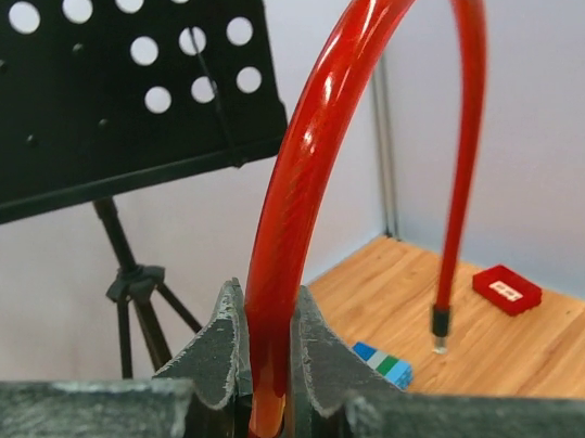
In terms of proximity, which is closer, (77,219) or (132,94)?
(132,94)

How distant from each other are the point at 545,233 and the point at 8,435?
954mm

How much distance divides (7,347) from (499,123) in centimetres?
86.5

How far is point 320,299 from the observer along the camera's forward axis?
92.6 cm

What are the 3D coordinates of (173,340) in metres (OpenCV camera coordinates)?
(-0.211, 0.216, 0.815)

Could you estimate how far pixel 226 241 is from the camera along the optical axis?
84.7 centimetres

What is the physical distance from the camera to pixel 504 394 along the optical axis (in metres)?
0.656

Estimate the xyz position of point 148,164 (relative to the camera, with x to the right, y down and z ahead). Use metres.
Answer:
(-0.136, -0.051, 0.441)

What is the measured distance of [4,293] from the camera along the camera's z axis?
0.618 metres

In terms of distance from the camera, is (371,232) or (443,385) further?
(371,232)

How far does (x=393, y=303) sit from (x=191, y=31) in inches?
24.80

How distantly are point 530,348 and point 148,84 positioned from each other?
2.172 ft

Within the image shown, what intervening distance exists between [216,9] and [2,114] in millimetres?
205

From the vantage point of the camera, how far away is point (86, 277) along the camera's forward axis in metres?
0.688

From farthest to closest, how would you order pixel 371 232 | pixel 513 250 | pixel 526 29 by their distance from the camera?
1. pixel 371 232
2. pixel 513 250
3. pixel 526 29

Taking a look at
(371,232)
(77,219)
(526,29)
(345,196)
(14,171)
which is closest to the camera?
(14,171)

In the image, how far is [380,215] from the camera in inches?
43.95

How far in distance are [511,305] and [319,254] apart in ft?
1.256

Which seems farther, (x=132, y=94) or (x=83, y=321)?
(x=83, y=321)

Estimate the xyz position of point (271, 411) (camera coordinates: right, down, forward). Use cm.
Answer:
(-0.5, 4.9, 11.6)

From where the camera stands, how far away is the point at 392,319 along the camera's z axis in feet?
2.747

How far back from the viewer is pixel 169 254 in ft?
2.546

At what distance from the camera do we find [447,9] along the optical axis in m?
0.826
